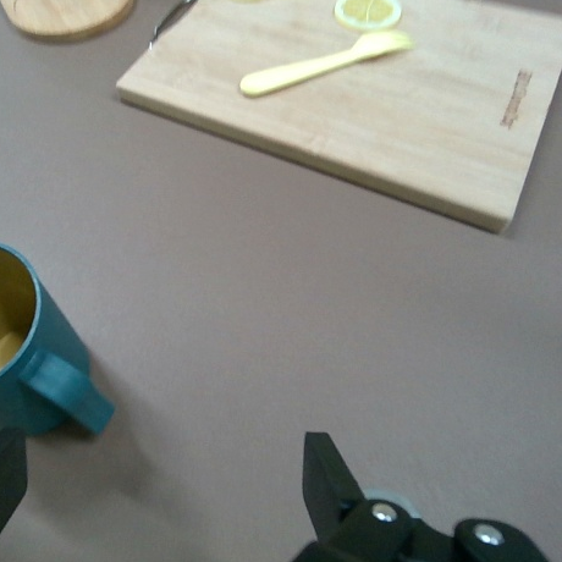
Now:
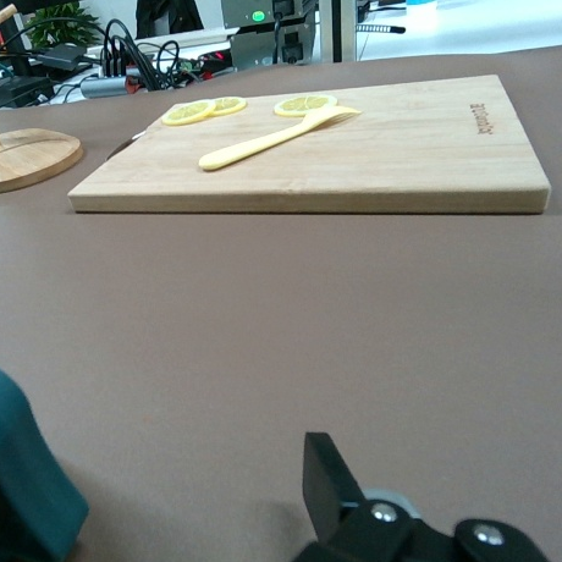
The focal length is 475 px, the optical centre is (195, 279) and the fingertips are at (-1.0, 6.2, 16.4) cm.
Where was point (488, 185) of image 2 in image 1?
[466, 199]
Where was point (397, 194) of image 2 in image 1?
[394, 184]
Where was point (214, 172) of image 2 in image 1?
[251, 100]
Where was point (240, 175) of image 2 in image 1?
[272, 112]
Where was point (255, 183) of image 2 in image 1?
[283, 130]
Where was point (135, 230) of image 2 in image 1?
[171, 144]
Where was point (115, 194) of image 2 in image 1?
[158, 99]
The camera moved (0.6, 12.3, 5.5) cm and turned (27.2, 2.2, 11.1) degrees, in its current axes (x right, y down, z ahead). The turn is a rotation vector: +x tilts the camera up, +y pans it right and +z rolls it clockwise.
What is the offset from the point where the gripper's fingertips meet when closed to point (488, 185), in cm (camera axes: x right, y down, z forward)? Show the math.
Same point in image 1: (466, 199)
Lens distortion: small
With the camera's turn undone = (466, 199) rotated by (-27.2, -2.2, -11.1) degrees = (446, 378)
Disparity in y = 378 - 185 = 193 px
Pixels from centre = 378 - 279 = 99 px
Depth = (focal length × move down - pixels from centre × move ahead) / disparity = (475 × 12.3 - 99 × 5.5) / 193 = (5842.5 - 544.5) / 193 = 5298 / 193 = 27.5 cm
Right of the camera = (x - centre x) × depth / focal length = (488 - 195) × 27.5 / 475 = 17.0 cm
Down from the camera = (y - centre y) × depth / focal length = (185 - 279) × 27.5 / 475 = -5.4 cm
From the fingertips = (right, down, depth) - fingertips = (17.0, -5.4, 27.5) - (-1.0, 6.2, 16.4) = (18.0, -11.6, 11.1) cm
Between the fingers? no
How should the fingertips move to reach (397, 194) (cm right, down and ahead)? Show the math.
Same point in image 1: (394, 184)
Lens distortion: small
With the camera's turn undone = (394, 184) rotated by (-27.2, -2.2, -11.1) degrees = (373, 377)
Disparity in y = 377 - 194 = 183 px
Pixels from centre = 377 - 279 = 98 px
Depth = (focal length × move down - pixels from centre × move ahead) / disparity = (475 × 12.3 - 98 × 5.5) / 183 = (5842.5 - 539) / 183 = 5303.5 / 183 = 29.0 cm
Right of the camera = (x - centre x) × depth / focal length = (397 - 195) × 29.0 / 475 = 12.3 cm
Down from the camera = (y - centre y) × depth / focal length = (194 - 279) × 29.0 / 475 = -5.2 cm
From the fingertips = (right, down, depth) - fingertips = (12.3, -5.2, 29.0) - (-1.0, 6.2, 16.4) = (13.3, -11.4, 12.6) cm
Between the fingers? no
